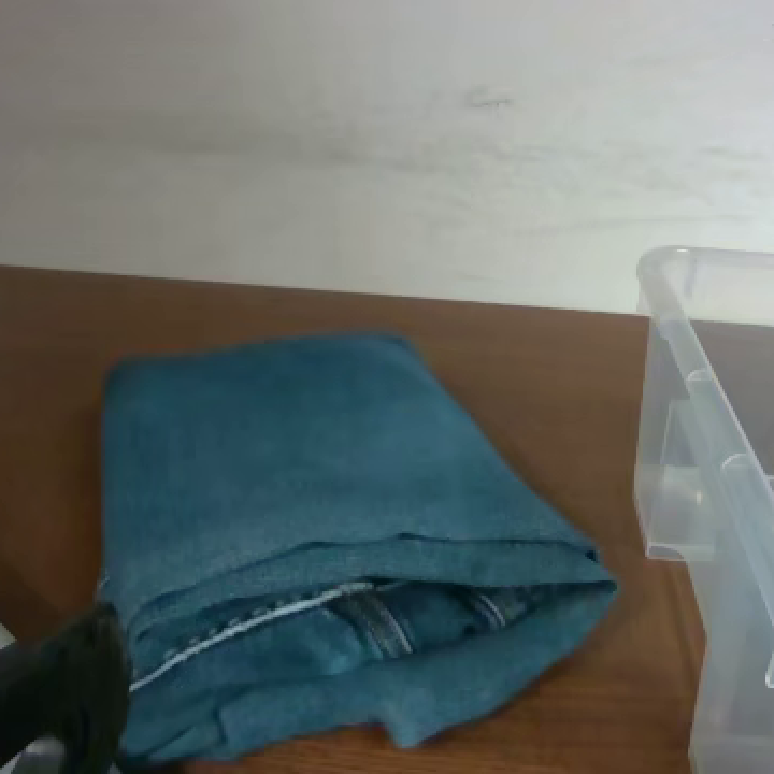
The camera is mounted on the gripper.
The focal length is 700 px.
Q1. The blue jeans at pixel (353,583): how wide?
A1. around 7.3 inches

